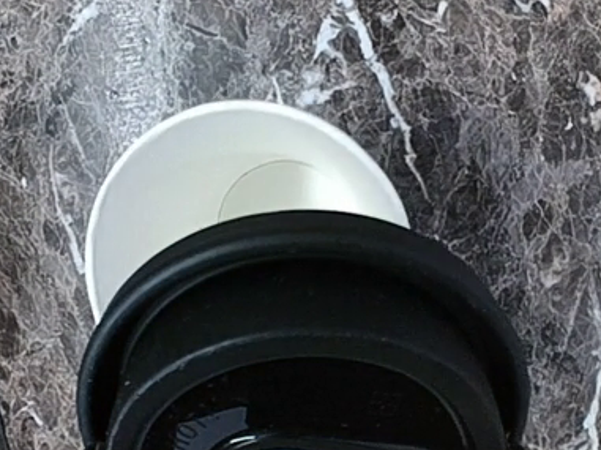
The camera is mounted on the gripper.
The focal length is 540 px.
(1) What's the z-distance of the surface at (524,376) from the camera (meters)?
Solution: 0.092 meters.
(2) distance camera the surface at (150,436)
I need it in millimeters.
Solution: The depth is 80 millimeters.
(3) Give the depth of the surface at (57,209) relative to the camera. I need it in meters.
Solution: Around 0.255 meters.
